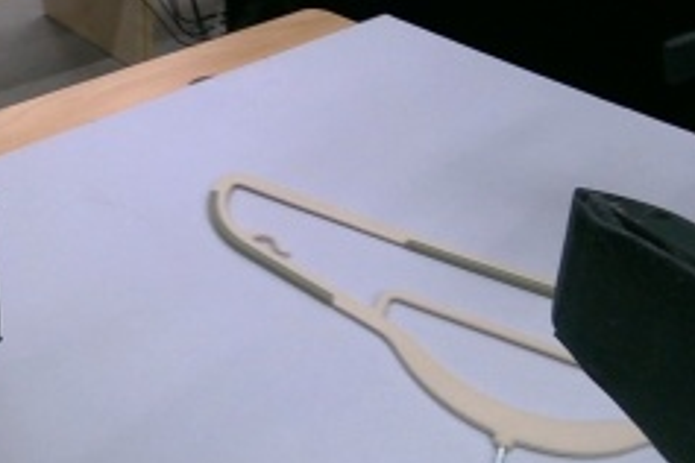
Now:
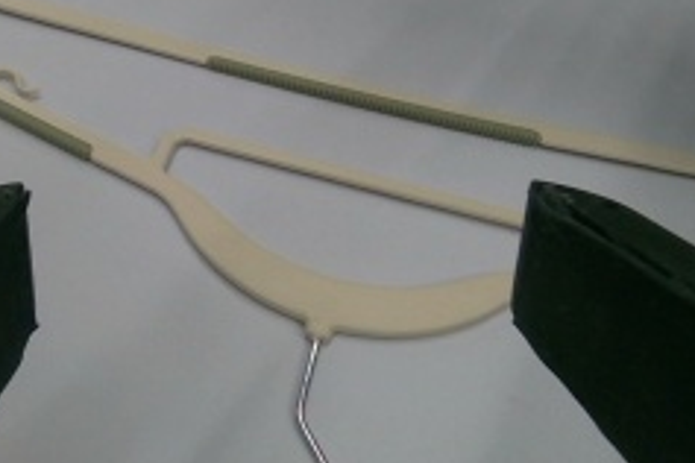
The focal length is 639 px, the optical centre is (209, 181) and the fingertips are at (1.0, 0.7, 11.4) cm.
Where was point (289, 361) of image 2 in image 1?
[483, 461]
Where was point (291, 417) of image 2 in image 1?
out of view
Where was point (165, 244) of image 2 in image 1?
[389, 369]
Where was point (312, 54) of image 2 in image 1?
[482, 244]
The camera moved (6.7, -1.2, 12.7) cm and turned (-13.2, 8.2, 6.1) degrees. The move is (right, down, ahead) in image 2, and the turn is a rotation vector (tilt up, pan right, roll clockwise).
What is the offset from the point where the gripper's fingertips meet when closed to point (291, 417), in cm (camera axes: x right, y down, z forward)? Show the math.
Same point in image 1: out of view, so can't triangulate
Estimated depth ~ 19.0 cm
Right of the camera = (x - centre x) * depth / focal length = (291 - 209) * 19.0 / 639 = 2.4 cm
Down from the camera = (y - centre y) * depth / focal length = (417 - 181) * 19.0 / 639 = 7.0 cm
Offset = (right, down, depth) - fingertips = (2.4, 7.0, 19.0) - (1.0, 0.7, 11.4) = (1.4, 6.3, 7.6) cm
Would closing now pinch that exact spot? no
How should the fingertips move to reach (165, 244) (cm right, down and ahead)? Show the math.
Same point in image 1: (389, 369)
Lens distortion: small
Corrected for the turn = (389, 369) rotated by (13.2, -8.2, -6.1) degrees = (299, 200)
Disparity in x = 299 - 165 = 134 px
Pixels from centre = 299 - 209 = 90 px
Depth = (focal length * move right - pixels from centre * move ahead) / disparity = (639 * 6.7 - 90 * 12.7) / 134 = (4281.3 - 1143) / 134 = 3138.3 / 134 = 23.4 cm
Right of the camera = (x - centre x) * depth / focal length = (165 - 209) * 23.4 / 639 = -1.6 cm
Down from the camera = (y - centre y) * depth / focal length = (244 - 181) * 23.4 / 639 = 2.3 cm
Offset = (right, down, depth) - fingertips = (-1.6, 2.3, 23.4) - (1.0, 0.7, 11.4) = (-2.6, 1.6, 12.0) cm
Would closing now pinch that exact spot? no
